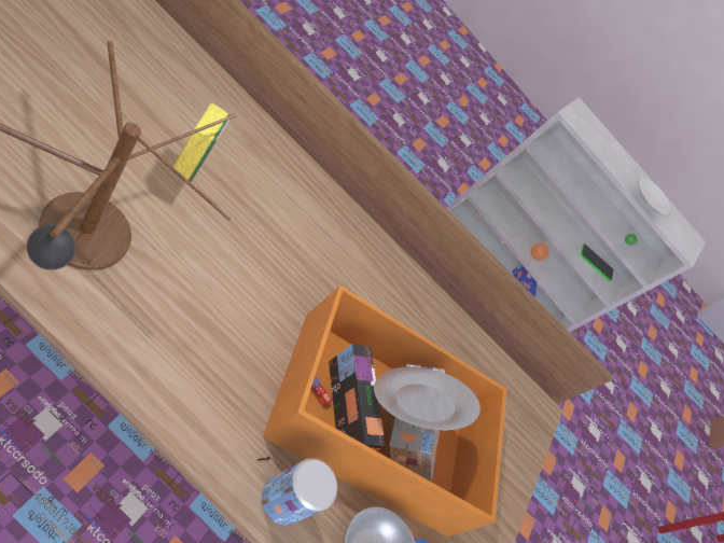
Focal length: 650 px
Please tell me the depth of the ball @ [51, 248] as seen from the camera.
0.759 meters or so.
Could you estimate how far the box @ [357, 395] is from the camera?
About 1.087 meters from the camera.
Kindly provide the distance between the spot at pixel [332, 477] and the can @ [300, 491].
My estimate is 0.060 meters.
